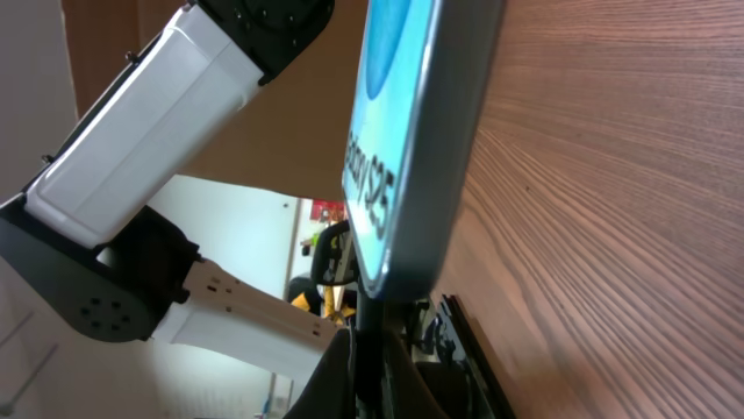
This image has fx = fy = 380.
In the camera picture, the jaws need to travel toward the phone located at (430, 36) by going up.
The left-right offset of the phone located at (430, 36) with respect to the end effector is 7 millimetres to the right.
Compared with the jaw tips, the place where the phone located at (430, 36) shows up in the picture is higher.
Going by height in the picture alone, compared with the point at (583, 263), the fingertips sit lower.
